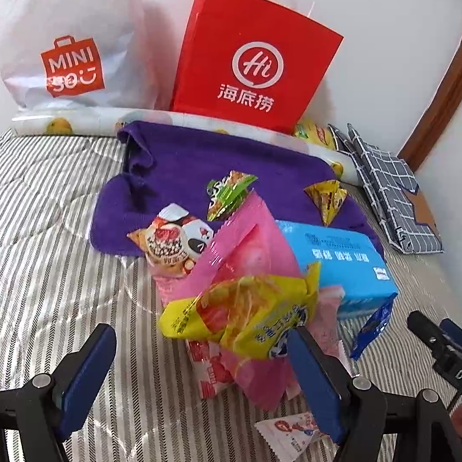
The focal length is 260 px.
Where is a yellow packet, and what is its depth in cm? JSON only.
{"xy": [247, 314], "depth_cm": 14.0}
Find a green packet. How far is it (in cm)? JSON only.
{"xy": [228, 192], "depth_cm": 25.3}
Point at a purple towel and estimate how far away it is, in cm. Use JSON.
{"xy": [171, 163], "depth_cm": 34.2}
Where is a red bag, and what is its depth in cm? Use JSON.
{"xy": [254, 61], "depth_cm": 32.7}
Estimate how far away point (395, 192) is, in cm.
46.4
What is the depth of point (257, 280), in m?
0.137
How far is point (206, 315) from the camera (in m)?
0.152
